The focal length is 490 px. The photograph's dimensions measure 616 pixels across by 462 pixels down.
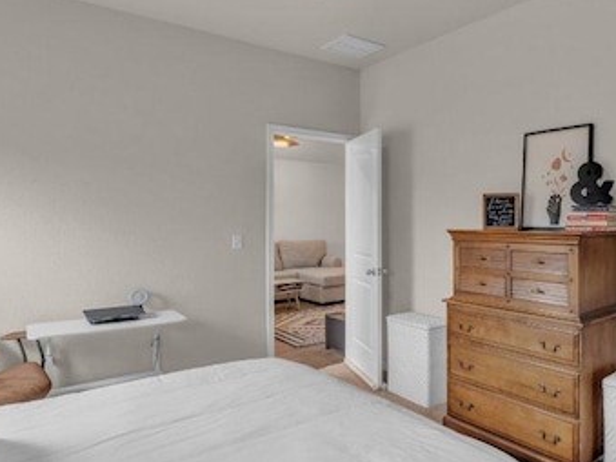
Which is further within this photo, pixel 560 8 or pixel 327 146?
pixel 327 146

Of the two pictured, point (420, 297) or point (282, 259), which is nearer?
point (420, 297)

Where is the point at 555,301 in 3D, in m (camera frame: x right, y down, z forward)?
(1.28, 0.37, 2.31)

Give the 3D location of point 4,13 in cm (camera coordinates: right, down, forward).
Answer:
(-179, -134, 344)

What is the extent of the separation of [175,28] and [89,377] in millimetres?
2540

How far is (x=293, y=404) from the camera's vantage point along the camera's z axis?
182cm

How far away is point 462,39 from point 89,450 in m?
3.26

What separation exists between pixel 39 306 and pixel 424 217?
2.68 m

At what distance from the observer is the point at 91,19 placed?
12.0ft

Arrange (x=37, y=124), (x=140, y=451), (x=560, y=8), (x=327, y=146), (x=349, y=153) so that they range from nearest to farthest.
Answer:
1. (x=140, y=451)
2. (x=560, y=8)
3. (x=37, y=124)
4. (x=349, y=153)
5. (x=327, y=146)

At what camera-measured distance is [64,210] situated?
3605 millimetres

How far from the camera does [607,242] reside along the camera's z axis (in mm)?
2342

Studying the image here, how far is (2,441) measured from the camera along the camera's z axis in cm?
175

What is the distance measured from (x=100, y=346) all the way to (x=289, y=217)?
5.23 m

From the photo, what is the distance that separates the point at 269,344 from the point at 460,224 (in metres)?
1.87

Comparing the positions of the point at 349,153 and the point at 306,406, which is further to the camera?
the point at 349,153

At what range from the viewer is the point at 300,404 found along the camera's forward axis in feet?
5.94

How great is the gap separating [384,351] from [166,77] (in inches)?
109

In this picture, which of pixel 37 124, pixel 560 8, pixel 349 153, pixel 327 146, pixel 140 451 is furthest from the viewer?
pixel 327 146

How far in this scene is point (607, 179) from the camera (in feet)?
8.11

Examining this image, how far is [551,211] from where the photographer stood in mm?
2759

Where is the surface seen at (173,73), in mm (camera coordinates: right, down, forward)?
(-939, -1165, 3879)

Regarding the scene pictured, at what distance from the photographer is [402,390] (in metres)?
3.75
